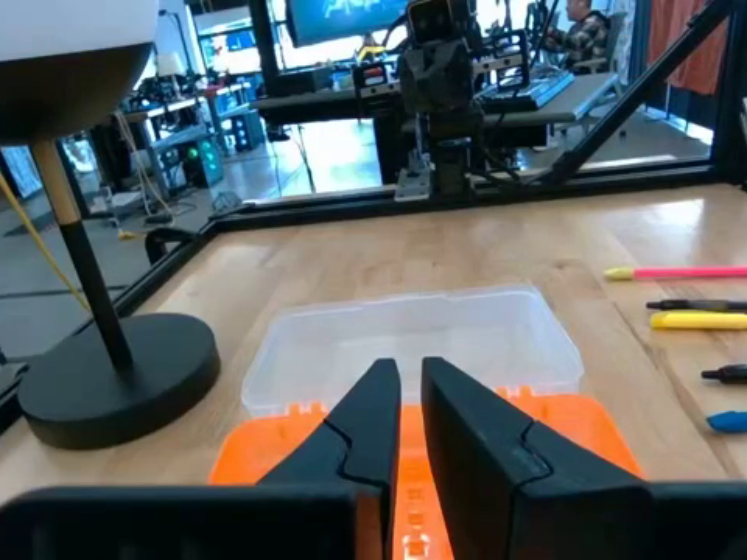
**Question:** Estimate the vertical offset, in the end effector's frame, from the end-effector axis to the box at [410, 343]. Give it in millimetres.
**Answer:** The gripper's vertical error to the box at [410, 343], expressed in its own frame, is 129 mm down.

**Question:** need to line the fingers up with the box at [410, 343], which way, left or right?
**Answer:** Aligning the TCP with the box at [410, 343] requires a shift to the right.

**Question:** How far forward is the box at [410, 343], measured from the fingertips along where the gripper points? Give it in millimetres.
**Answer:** The forward offset of the box at [410, 343] from the gripper's fingertips along the gripper's axis is 274 mm.

